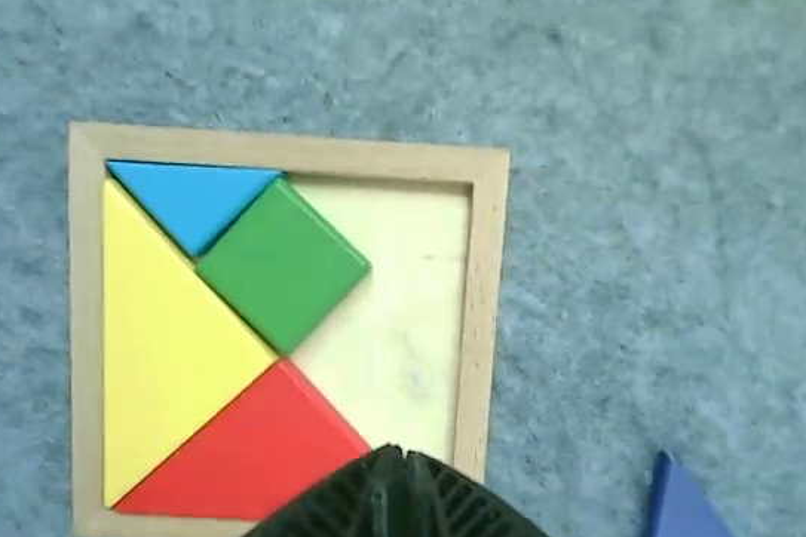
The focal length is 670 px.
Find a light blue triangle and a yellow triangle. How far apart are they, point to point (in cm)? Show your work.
Light blue triangle: pixel (186, 196), depth: about 19.1 cm
Yellow triangle: pixel (164, 340), depth: about 19.6 cm
Difference in the image plane: about 4.2 cm
Depth difference = 19.6 - 19.1 = 0.5 cm
Distance = sqrt(difference in the image plane^2 + depth difference^2) = sqrt(4.2^2 + 0.5^2) = 4.2 cm
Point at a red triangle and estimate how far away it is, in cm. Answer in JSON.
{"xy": [245, 459], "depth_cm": 19.7}
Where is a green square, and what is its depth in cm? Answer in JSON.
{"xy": [282, 263], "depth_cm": 19.1}
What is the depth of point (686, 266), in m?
0.197
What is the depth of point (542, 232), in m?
0.197
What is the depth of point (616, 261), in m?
0.197
